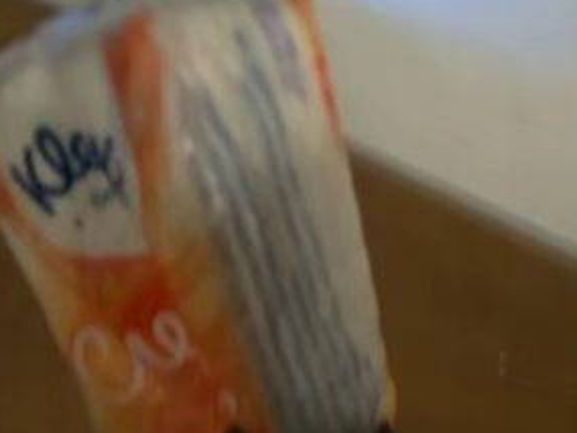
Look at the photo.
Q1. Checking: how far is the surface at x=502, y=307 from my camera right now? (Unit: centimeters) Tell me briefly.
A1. In this image, the depth of the surface at x=502, y=307 is roughly 43.6 centimeters.

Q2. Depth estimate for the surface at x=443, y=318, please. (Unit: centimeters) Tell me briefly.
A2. From where the picture was taken, the surface at x=443, y=318 is about 42.0 centimeters away.

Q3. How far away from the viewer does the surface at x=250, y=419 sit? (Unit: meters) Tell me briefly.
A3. The z-distance from the camera to the surface at x=250, y=419 is 0.080 meters.

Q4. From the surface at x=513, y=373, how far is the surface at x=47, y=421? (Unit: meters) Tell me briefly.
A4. A string stretched from the surface at x=513, y=373 to the surface at x=47, y=421 would measure 0.280 meters.

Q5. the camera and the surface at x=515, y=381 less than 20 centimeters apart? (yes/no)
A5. no

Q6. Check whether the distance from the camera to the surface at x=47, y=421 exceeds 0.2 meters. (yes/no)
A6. yes

